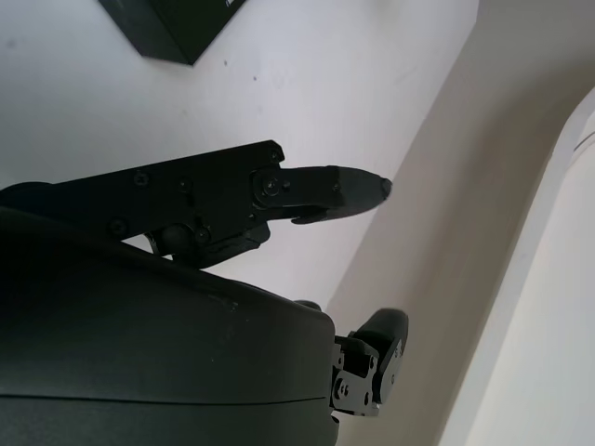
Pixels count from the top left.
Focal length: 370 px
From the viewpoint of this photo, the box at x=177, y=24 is 17 cm away.
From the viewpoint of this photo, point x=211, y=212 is 8 cm away.
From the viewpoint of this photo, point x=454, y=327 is 56 cm away.
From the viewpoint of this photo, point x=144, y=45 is 19 cm away.
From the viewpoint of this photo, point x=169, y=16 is 17 cm away.
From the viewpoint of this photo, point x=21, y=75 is 16 cm away.
